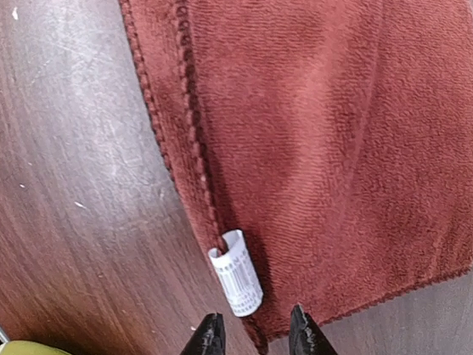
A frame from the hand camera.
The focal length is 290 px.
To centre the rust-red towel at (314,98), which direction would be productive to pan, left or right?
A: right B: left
A: right
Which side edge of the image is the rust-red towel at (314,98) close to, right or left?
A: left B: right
B: right
